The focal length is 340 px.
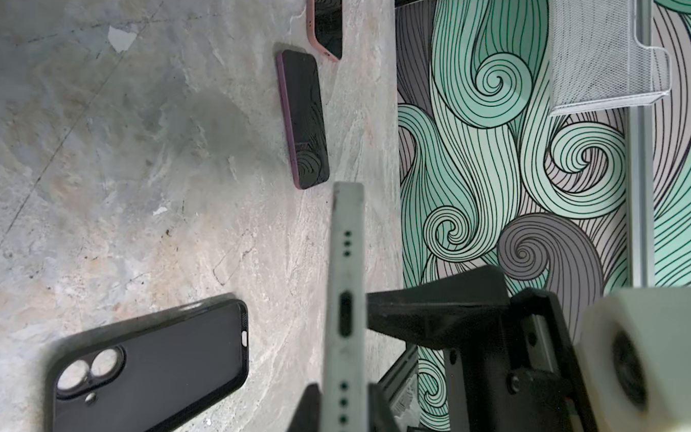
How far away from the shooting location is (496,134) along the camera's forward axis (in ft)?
2.303

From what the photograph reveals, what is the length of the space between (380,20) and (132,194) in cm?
56.0

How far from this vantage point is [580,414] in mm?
136

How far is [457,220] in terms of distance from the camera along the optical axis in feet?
2.446

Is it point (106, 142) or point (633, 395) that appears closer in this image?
point (633, 395)

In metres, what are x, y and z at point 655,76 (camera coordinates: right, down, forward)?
(0.469, -0.198, 0.519)

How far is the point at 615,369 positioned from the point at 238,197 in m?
0.292

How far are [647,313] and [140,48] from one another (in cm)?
29.8

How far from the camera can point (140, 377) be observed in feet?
0.782

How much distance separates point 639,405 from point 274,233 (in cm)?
32.2

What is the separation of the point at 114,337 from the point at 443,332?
0.206 metres

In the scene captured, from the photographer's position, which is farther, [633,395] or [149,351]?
[149,351]

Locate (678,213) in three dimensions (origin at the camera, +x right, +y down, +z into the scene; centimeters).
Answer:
(55.2, -0.6, 57.5)

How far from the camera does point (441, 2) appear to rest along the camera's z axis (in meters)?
0.733

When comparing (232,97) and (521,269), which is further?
(521,269)

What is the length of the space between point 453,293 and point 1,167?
23.5 cm

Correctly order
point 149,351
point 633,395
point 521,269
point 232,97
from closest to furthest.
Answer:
point 633,395 → point 149,351 → point 232,97 → point 521,269

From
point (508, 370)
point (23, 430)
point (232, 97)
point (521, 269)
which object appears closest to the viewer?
point (508, 370)

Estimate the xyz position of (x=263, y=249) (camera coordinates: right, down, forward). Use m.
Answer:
(-0.084, 0.032, 0.351)

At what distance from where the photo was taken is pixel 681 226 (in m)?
0.575

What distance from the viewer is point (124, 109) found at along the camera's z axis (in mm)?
229

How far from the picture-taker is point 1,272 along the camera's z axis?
0.176 metres

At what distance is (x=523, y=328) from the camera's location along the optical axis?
0.166 meters
